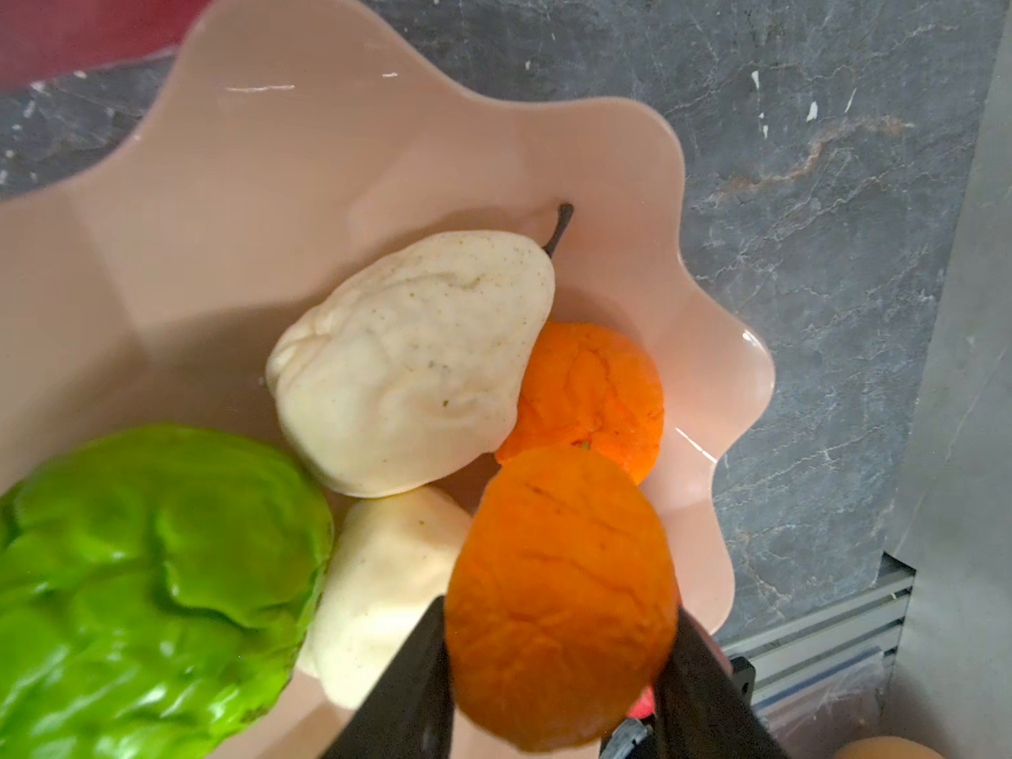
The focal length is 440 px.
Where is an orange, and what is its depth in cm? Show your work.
Location: (561, 601)
Opposite edges: (457, 560), (670, 646)
Size in the image = √((670 - 457)² + (646 - 560)²) = 230 px
Actual size ≈ 4.2 cm
Depth = focal length × actual size / size in the image = 440 × 4.2 / 230 = 8.0 cm
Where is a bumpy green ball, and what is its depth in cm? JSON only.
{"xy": [139, 570], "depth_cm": 8.3}
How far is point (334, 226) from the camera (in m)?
0.133
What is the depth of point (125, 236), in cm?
10.3
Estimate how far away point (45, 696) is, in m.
0.075
